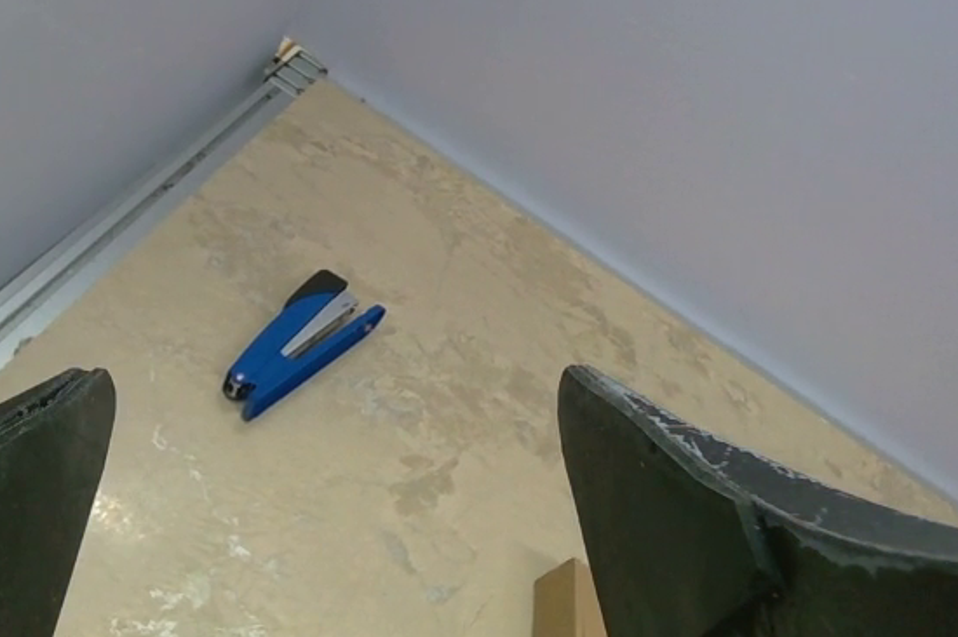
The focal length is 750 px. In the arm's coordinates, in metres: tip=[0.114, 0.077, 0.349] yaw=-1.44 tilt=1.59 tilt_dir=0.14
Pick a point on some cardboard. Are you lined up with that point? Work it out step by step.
Cardboard: at (558, 603)
Spot straight below the gripper: below the image
Gap right in the image: about 0.291 m
Gap up in the image: about 0.098 m
Image right, in the arm's axes = (cos(yaw), sin(yaw)) = (cos(-1.44), sin(-1.44)) = (0.130, -0.991)
Image up, in the arm's axes = (-sin(yaw), cos(yaw)) = (0.991, 0.130)
Move = gap right * image right + gap up * image up = 0.291 * (0.130, -0.991) + 0.098 * (0.991, 0.130) = (0.135, -0.276) m
New position = tip + move = (0.114, 0.077) + (0.135, -0.276) = (0.249, -0.199) m
Distance to move = sqrt(0.135^2 + (-0.276)^2) = 0.307 m
Lined up (within 0.02 m)? 0.307 >= 0.02, so no
